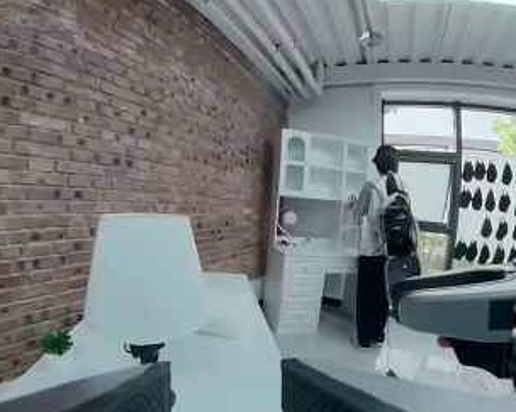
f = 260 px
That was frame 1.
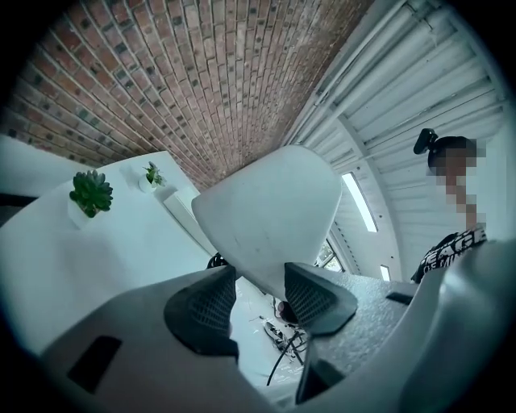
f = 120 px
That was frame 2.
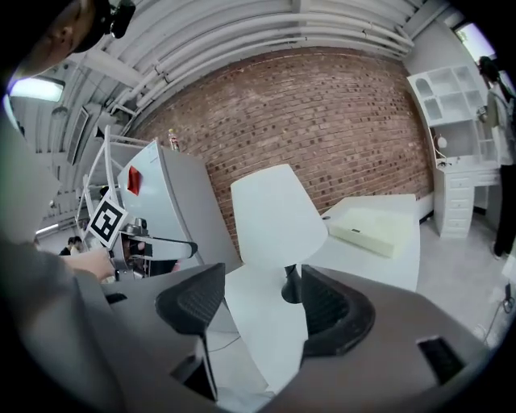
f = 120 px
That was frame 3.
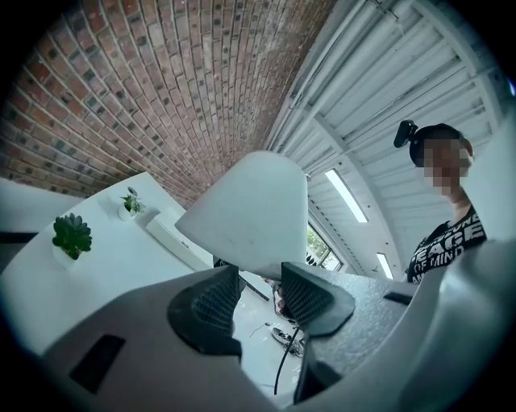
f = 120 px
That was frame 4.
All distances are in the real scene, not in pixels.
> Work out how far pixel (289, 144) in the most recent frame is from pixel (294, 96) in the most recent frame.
0.81 m.
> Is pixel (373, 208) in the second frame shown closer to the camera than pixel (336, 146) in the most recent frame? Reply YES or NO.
NO.
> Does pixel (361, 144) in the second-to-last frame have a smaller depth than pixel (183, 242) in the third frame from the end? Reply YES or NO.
NO.
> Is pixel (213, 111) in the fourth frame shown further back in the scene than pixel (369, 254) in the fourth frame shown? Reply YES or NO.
NO.
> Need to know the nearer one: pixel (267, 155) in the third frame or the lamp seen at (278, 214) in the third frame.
The lamp seen at (278, 214) in the third frame.
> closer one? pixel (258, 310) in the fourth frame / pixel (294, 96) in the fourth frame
Pixel (294, 96) in the fourth frame.
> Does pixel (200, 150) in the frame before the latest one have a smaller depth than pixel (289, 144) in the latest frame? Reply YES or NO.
YES.
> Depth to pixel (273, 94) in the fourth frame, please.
1.12 m.
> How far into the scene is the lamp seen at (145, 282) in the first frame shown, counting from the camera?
0.31 m.
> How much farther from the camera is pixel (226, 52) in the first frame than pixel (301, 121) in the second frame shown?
0.32 m.
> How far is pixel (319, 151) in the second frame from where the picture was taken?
2.28 m.
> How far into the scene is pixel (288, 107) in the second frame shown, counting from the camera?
1.31 m.
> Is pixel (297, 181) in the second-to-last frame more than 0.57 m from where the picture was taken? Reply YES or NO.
NO.
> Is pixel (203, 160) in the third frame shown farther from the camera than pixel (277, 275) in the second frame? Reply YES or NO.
YES.
